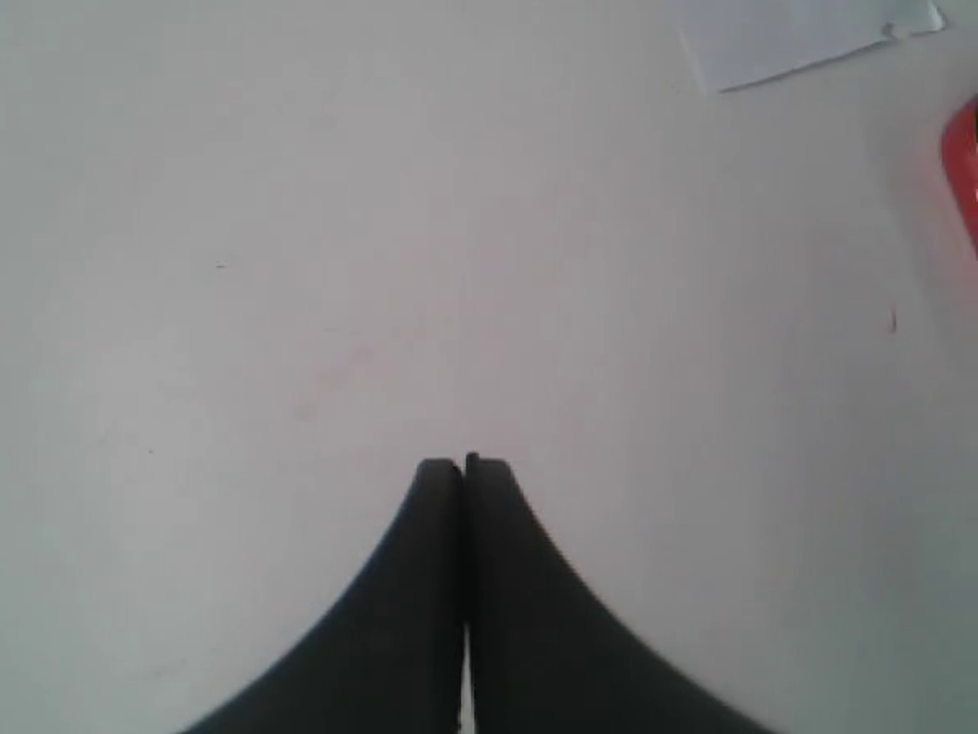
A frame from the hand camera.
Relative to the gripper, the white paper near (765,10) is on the right.
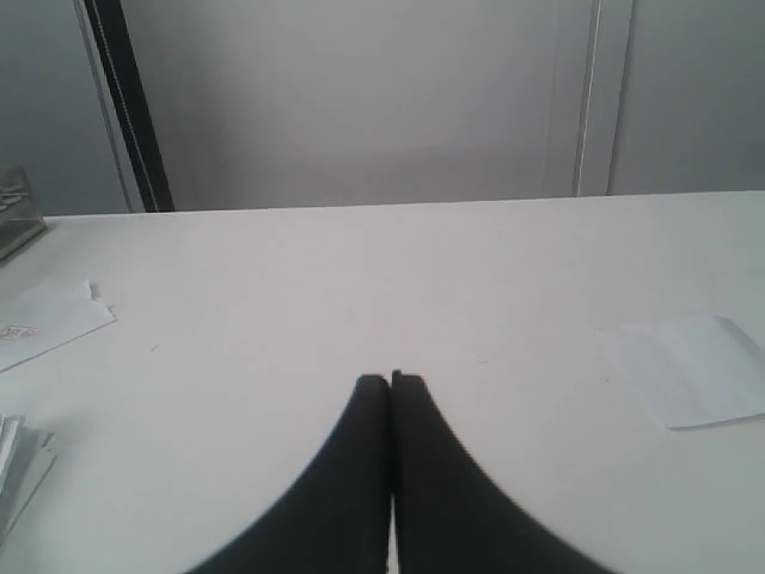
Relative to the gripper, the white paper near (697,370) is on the right.
